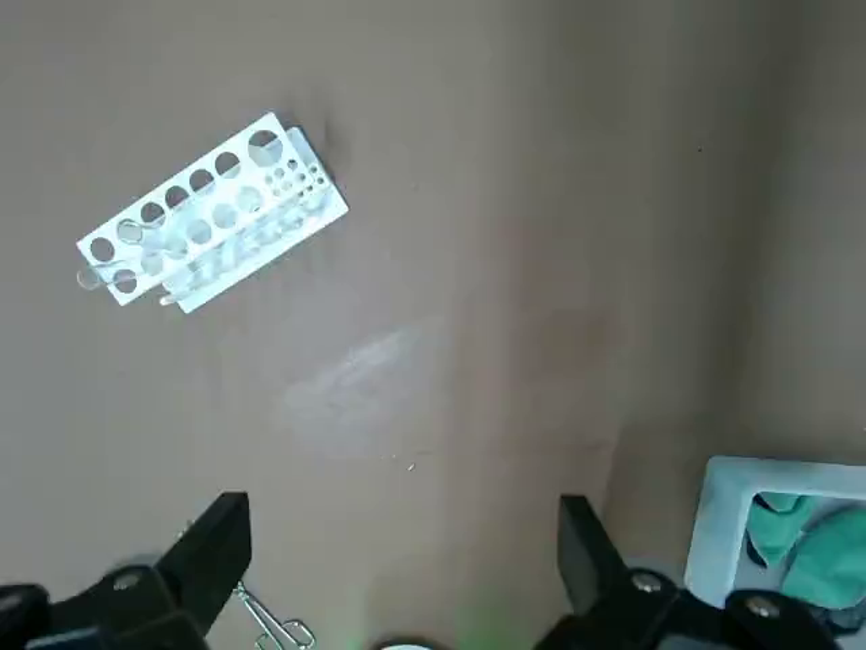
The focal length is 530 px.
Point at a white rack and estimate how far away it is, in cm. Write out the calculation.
Pixel: (206, 218)
Edge pixels: (108, 290), (317, 156)
Apparent span = sqrt((317 - 108)^2 + (290 - 156)^2) = 248 px
True span: about 24.0 cm
Depth = focal length * true span / apparent span = 530 * 24.0 / 248 = 51.3 cm
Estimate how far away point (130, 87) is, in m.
0.535
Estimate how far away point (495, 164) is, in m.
0.551
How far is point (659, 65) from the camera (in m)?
0.527
